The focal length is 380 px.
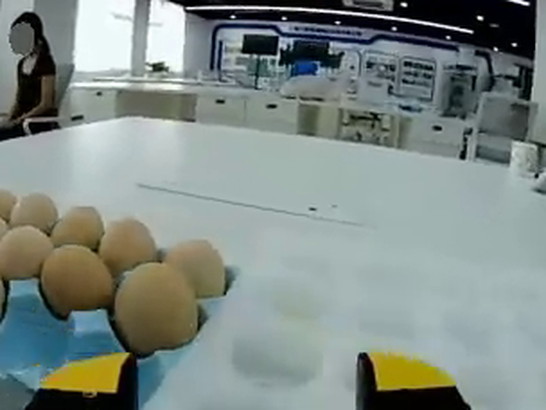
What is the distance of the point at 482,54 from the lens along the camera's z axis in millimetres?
5363

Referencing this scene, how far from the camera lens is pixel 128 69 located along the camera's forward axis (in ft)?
18.727

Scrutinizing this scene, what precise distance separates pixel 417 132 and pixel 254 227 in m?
2.476

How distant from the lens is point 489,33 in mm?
5110

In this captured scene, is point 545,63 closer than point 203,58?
Yes

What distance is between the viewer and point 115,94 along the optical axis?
3020 mm

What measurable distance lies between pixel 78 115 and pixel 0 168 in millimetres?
3146

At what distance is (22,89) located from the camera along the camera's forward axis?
188.5 cm

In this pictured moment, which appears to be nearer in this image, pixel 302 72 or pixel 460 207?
pixel 460 207

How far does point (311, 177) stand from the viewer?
0.630 meters

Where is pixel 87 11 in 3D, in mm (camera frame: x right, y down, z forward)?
(-2852, -2973, 4798)

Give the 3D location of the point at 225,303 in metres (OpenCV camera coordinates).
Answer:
(-0.026, 0.055, 0.205)

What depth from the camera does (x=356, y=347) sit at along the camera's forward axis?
0.177m

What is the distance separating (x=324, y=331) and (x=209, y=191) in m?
0.348

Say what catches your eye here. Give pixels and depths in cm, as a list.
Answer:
- white tray (421, 346): 18.0 cm
- egg tray (35, 337): 16.0 cm

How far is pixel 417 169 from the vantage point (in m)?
0.784

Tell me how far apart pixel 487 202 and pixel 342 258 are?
456 millimetres

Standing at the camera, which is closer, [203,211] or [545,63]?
[203,211]
